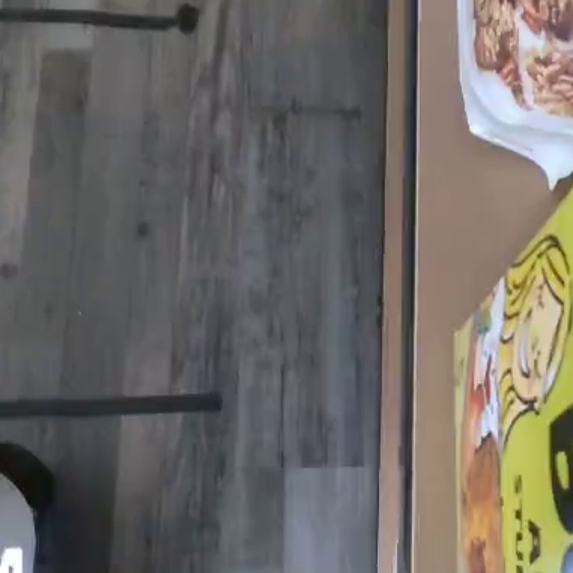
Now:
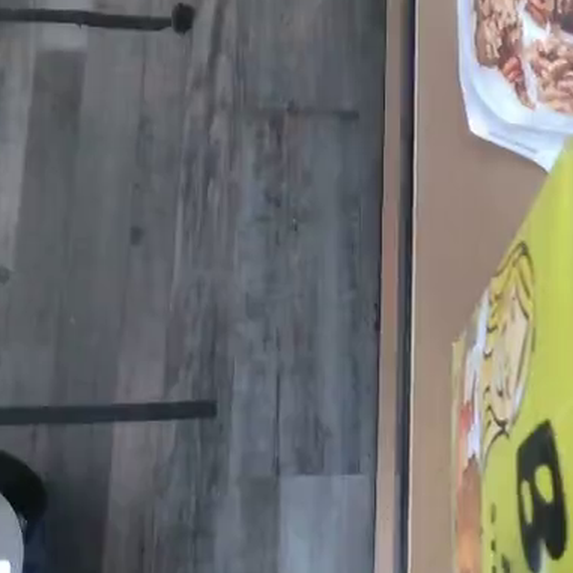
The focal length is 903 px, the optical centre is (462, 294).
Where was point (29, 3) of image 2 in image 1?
[35, 4]
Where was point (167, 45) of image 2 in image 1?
[172, 44]
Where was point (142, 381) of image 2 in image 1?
[148, 374]
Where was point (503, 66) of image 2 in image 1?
[501, 70]
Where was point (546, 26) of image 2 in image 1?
[541, 33]
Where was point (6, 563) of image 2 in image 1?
[19, 550]
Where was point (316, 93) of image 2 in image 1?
[319, 92]
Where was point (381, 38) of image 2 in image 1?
[382, 37]
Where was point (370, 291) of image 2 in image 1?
[373, 286]
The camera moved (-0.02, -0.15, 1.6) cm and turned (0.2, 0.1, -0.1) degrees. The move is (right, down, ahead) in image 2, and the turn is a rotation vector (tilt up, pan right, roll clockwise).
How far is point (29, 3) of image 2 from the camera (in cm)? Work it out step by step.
Match in image 1: (35, 4)
Lens distortion: small
Corrected for the turn = (35, 4) rotated by (-0.2, -0.1, 0.1) degrees = (34, 6)
Disparity in x = 34 - 29 = 5 px, too small to triangulate
Estimated depth ≈ 107.9 cm
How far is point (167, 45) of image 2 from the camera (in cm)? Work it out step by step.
Match in image 1: (172, 44)
Lens distortion: small
Corrected for the turn = (172, 44) rotated by (-0.2, -0.1, 0.1) degrees = (171, 47)
Disparity in x = 171 - 167 = 4 px, too small to triangulate
Estimated depth ≈ 108.0 cm
